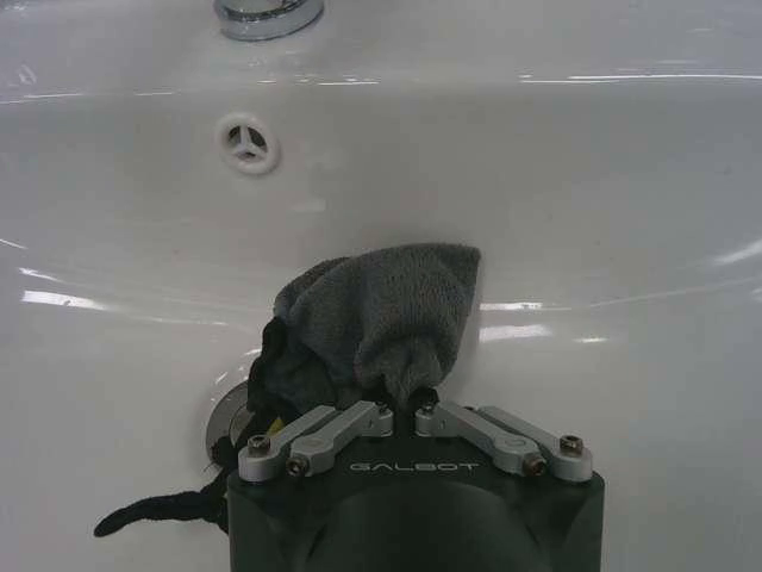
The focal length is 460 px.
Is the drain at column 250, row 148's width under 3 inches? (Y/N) Y
